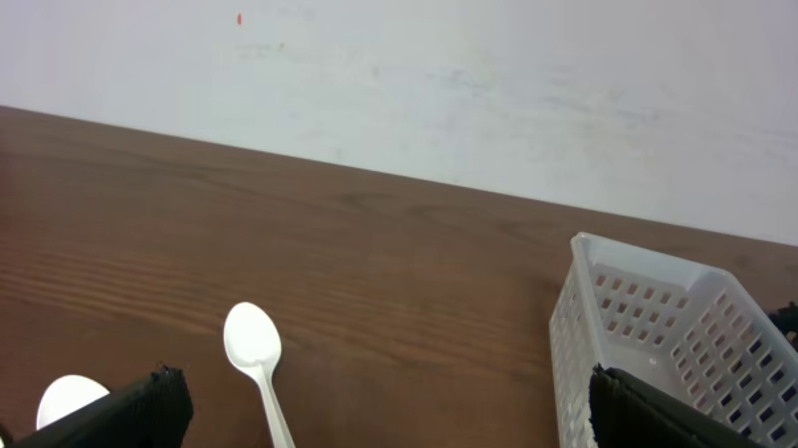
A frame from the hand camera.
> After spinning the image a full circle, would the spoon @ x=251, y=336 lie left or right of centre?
left
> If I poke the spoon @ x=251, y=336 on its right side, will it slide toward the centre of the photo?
no
